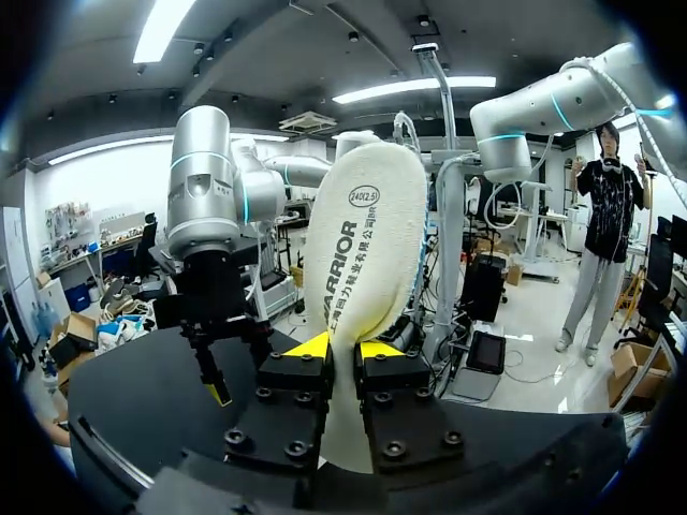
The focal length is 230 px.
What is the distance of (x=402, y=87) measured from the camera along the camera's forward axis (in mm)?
2550

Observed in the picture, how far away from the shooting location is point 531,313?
1582mm

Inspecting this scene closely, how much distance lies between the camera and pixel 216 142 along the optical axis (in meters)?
0.245

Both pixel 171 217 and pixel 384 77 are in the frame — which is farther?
pixel 384 77

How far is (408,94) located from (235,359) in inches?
194.15

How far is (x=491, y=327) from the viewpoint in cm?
103.8

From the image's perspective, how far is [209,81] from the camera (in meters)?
2.358

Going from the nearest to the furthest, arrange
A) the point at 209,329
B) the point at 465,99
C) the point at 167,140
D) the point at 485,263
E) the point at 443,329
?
the point at 209,329 → the point at 443,329 → the point at 485,263 → the point at 167,140 → the point at 465,99

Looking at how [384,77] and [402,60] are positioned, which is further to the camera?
[384,77]

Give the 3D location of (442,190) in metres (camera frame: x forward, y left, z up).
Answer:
(0.850, -0.399, 0.255)

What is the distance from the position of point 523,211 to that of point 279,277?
12.299ft

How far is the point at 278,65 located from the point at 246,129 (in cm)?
190.6

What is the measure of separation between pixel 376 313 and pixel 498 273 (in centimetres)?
142.0

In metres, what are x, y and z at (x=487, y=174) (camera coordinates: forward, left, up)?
(0.421, -0.323, 0.178)

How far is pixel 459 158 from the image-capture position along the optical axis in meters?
0.722

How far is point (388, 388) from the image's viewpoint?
72mm

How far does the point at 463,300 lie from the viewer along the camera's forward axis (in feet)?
4.377
